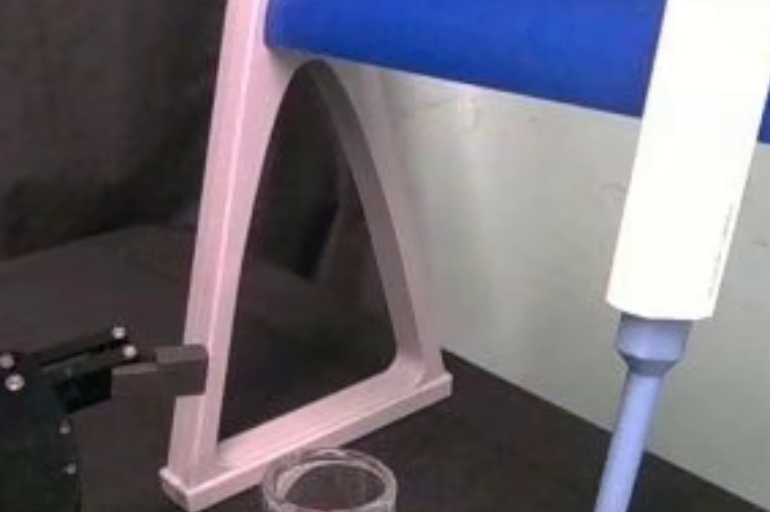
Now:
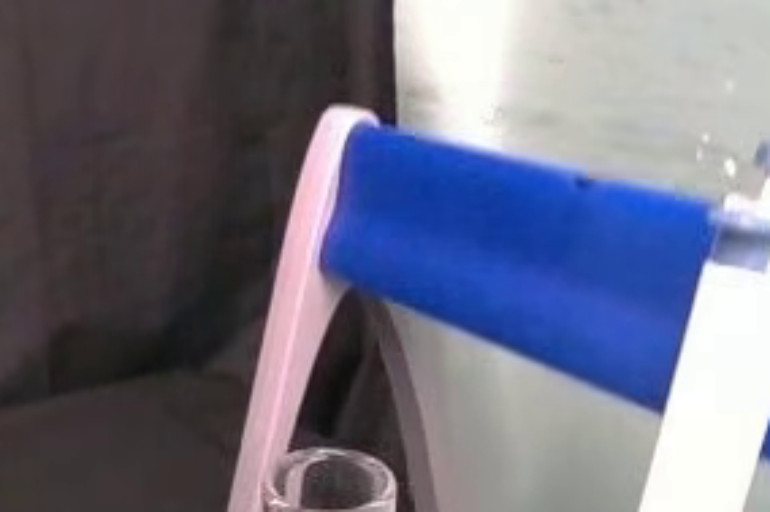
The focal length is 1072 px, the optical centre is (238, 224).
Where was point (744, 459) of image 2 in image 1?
[741, 133]
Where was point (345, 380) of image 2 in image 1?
[321, 231]
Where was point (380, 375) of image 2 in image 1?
[356, 222]
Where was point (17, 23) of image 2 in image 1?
out of view
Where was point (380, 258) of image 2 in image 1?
[330, 14]
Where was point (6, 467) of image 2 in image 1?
out of view
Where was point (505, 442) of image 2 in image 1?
[489, 289]
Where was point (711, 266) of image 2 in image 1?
out of view
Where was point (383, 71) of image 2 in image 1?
out of view
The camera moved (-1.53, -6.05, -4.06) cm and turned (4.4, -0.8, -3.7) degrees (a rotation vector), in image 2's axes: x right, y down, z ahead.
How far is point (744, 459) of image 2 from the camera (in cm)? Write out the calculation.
Match in image 1: (741, 133)
Lens distortion: small
With the camera's turn undone = (741, 133) rotated by (-4.4, 0.8, 3.7) degrees = (760, 248)
Parallax in y = 248 − 459 = -211 px
Pixels from centre = 248 − 224 = 24 px
Depth = (focal length × move down − pixels from centre × move ahead) ÷ parallax = (1072 × (-6.05) − 24 × (-4.06)) ÷ (-211) = (-6485.6 − (-97.44)) ÷ (-211) = -6388.16 ÷ (-211) = 30.3 cm
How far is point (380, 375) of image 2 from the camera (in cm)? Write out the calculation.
Match in image 1: (356, 222)
Lens distortion: small
With the camera's turn undone = (356, 222) rotated by (-4.4, 0.8, 3.7) degrees = (369, 313)
Parallax in y = 313 − 375 = -62 px
Pixels from centre = 313 − 224 = 89 px
Depth = (focal length × move down − pixels from centre × move ahead) ÷ parallax = (1072 × (-6.05) − 89 × (-4.06)) ÷ (-62) = (-6485.6 − (-361.34)) ÷ (-62) = -6124.26 ÷ (-62) = 98.8 cm
